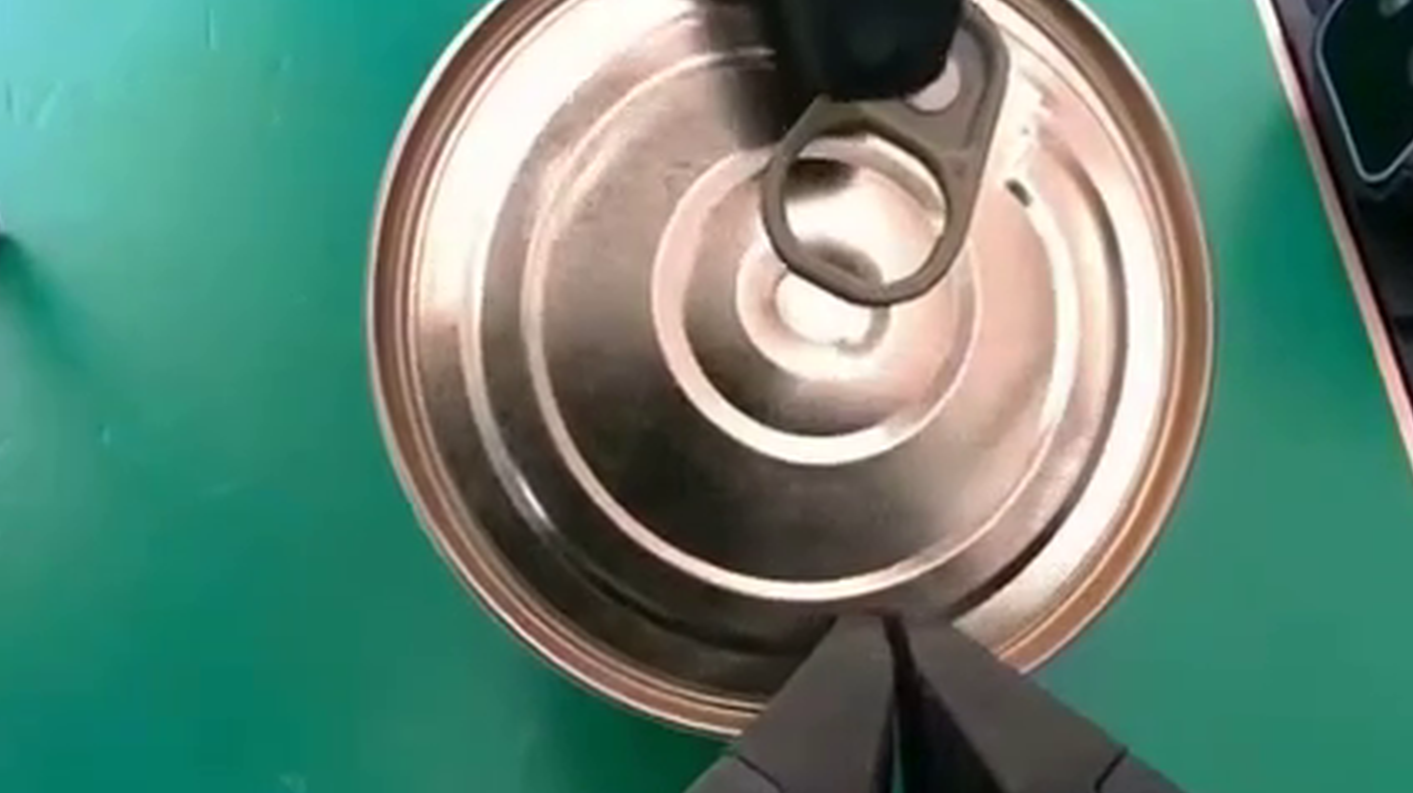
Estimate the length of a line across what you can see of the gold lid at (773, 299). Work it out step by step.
Actual size: about 8.9 cm
Opposite edges: (370, 391), (1192, 204)
Size in the image = sqrt((1192 - 370)^2 + (391 - 204)^2) = 843 px
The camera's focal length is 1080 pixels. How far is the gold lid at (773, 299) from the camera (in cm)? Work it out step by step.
Distance from the camera = focal length * actual size / size in the image = 1080 * 8.9 / 843 = 11.4 cm
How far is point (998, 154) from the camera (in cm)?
11.5
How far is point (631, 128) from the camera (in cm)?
11.6
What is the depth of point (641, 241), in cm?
11.8
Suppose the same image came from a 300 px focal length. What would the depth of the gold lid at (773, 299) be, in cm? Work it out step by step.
Distance from the camera = focal length * actual size / size in the image = 300 * 8.9 / 843 = 3.2 cm
